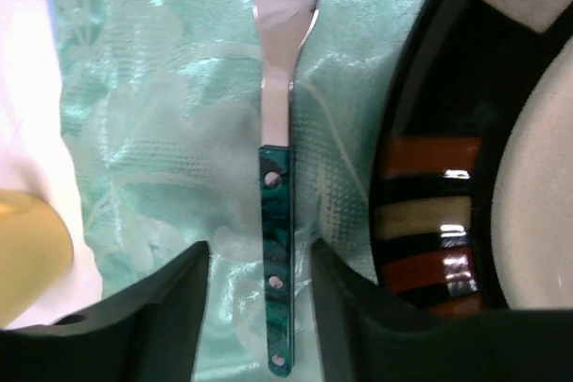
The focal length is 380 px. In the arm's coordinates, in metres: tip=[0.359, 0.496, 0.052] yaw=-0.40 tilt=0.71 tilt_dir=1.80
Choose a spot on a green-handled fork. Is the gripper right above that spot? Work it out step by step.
Green-handled fork: at (277, 198)
Spot straight below the gripper: (261, 246)
Offset right in the picture ≈ 0.008 m
Offset up in the picture ≈ 0.022 m
Picture right, in the arm's axes = (cos(yaw), sin(yaw)) = (cos(-0.40), sin(-0.40)) = (0.921, -0.389)
Picture up, in the arm's axes = (-sin(yaw), cos(yaw)) = (0.389, 0.921)
Move = offset right * picture right + offset up * picture up = 0.008 * (0.921, -0.389) + 0.022 * (0.389, 0.921) = (0.016, 0.017) m
New position = tip + move = (0.359, 0.496) + (0.016, 0.017) = (0.375, 0.513) m
Distance to move = sqrt(0.016^2 + 0.017^2) = 0.023 m
Lined up (within 0.02 m)? 0.023 >= 0.02, so no
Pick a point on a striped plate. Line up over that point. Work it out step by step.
Striped plate: at (422, 216)
Spot straight below the gripper: (261, 246)
Offset right in the picture ≈ 0.058 m
Offset up in the picture ≈ 0.024 m
Picture right, in the arm's axes = (cos(yaw), sin(yaw)) = (cos(-0.40), sin(-0.40)) = (0.921, -0.389)
Picture up, in the arm's axes = (-sin(yaw), cos(yaw)) = (0.389, 0.921)
Move = offset right * picture right + offset up * picture up = 0.058 * (0.921, -0.389) + 0.024 * (0.389, 0.921) = (0.063, 0.000) m
New position = tip + move = (0.359, 0.496) + (0.063, 0.000) = (0.422, 0.496) m
Distance to move = sqrt(0.063^2 + 0.000^2) = 0.063 m
Lined up before moving (within 0.02 m)? 0.063 >= 0.02, so no
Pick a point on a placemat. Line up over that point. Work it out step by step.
Placemat: at (147, 141)
Spot straight below the gripper: (261, 246)
Offset right in the picture ≈ -0.058 m
Offset up in the picture ≈ 0.039 m
Picture right, in the arm's axes = (cos(yaw), sin(yaw)) = (cos(-0.40), sin(-0.40)) = (0.921, -0.389)
Picture up, in the arm's axes = (-sin(yaw), cos(yaw)) = (0.389, 0.921)
Move = offset right * picture right + offset up * picture up = -0.058 * (0.921, -0.389) + 0.039 * (0.389, 0.921) = (-0.038, 0.058) m
New position = tip + move = (0.359, 0.496) + (-0.038, 0.058) = (0.321, 0.554) m
Distance to move = sqrt((-0.038)^2 + 0.058^2) = 0.069 m
Lined up before moving (within 0.02 m)? 0.069 >= 0.02, so no
